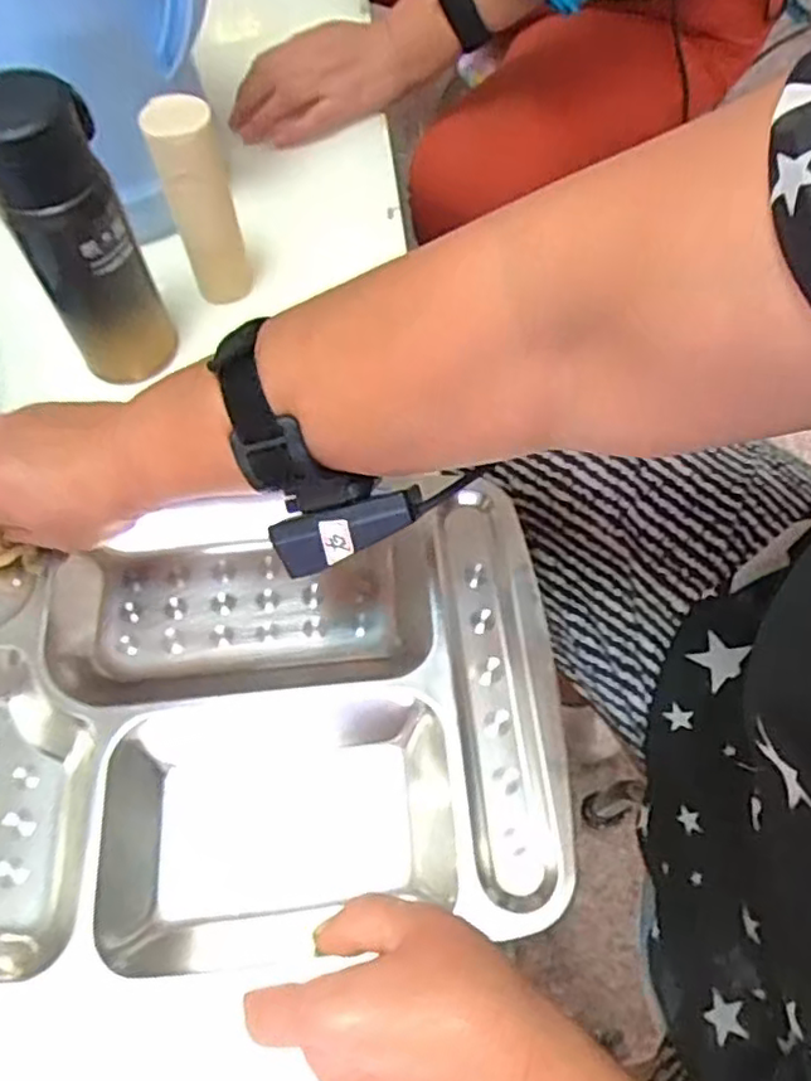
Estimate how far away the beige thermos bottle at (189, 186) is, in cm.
50.8
